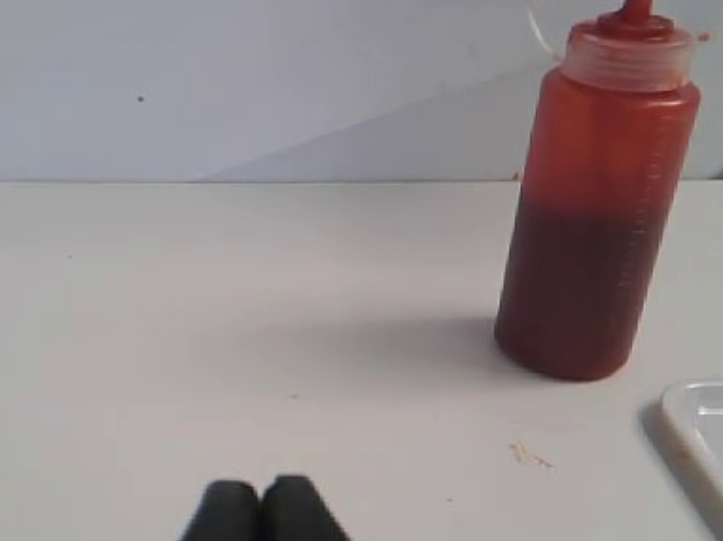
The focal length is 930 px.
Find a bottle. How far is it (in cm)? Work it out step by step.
Pixel: (617, 106)
Edges: (533, 140), (677, 179)
Apparent size = √((677 - 533)² + (179 - 140)²) = 149 px
Actual size ≈ 6.7 cm
Depth = focal length · actual size / apparent size = 930 · 6.7 / 149 = 41.8 cm
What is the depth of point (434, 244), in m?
0.61
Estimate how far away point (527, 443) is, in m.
0.44
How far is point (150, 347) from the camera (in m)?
0.50
